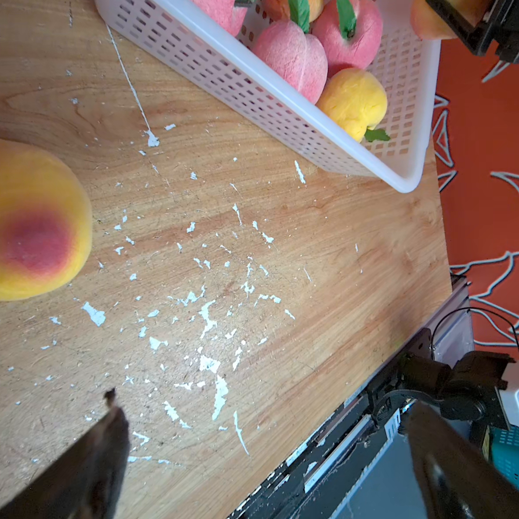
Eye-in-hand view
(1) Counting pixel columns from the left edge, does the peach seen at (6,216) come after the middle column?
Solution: no
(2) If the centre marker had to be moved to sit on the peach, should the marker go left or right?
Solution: left
